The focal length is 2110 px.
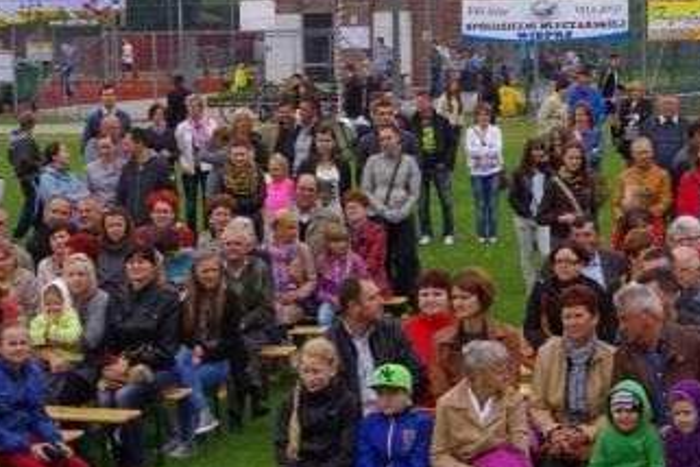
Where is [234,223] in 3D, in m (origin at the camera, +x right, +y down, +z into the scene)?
(-0.77, -0.07, 14.00)

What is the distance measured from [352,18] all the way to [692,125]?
29662 mm

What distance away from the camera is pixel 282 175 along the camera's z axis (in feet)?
59.8

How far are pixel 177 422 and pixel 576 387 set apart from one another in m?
3.44

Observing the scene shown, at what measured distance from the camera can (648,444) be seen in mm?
9696

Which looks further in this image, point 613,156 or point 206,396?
point 613,156

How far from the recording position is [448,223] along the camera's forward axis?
22.9 metres

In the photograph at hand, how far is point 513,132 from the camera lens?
130ft

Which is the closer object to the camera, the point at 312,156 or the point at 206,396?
the point at 206,396

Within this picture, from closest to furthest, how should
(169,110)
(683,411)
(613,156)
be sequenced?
(683,411)
(169,110)
(613,156)

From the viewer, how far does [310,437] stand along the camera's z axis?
10151 mm

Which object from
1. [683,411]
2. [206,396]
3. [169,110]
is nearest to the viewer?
[683,411]

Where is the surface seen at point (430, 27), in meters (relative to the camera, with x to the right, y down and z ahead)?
(1.85, -4.73, 48.54)

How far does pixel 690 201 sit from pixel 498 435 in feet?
25.0

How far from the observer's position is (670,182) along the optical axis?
18.0 m

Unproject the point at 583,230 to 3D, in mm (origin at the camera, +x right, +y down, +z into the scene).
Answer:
(1498, -21, 13557)

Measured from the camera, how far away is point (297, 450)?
33.4 ft

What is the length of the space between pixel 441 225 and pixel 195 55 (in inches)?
911

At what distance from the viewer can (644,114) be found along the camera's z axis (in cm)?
2366

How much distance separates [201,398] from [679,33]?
30.0 meters

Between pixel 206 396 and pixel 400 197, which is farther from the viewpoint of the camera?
pixel 400 197

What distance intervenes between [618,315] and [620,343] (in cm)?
38

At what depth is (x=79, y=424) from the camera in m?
12.3
